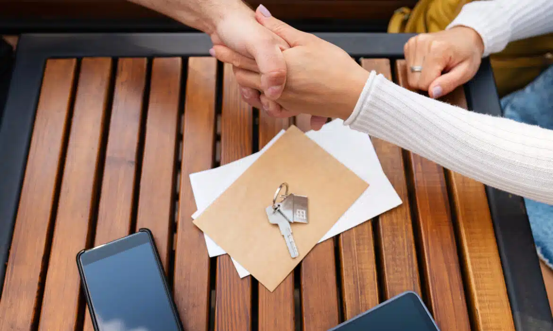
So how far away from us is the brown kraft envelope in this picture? around 0.548m
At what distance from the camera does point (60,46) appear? around 0.601m
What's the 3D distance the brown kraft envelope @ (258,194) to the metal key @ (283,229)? around 0.050m
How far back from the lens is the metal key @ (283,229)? around 0.528m
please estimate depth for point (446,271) around 0.512m
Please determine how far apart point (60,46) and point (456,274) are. around 0.520m
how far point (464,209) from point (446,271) around 0.072m
